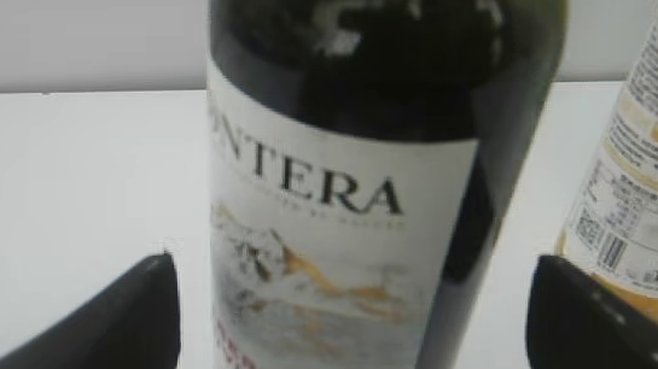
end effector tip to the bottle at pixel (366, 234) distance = 36 millimetres
